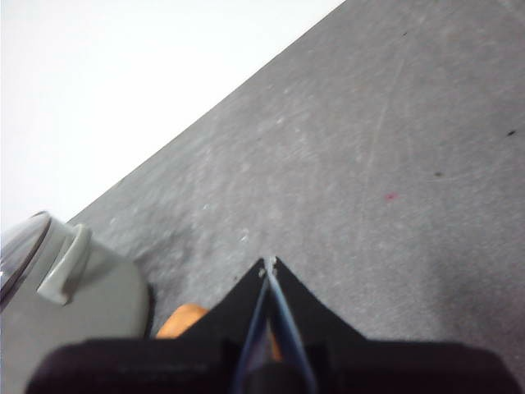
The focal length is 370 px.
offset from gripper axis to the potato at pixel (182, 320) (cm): 5.9 to the left, 10.0 down
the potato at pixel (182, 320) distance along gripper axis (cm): 9.2
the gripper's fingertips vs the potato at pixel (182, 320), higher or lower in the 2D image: higher
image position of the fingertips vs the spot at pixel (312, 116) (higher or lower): lower
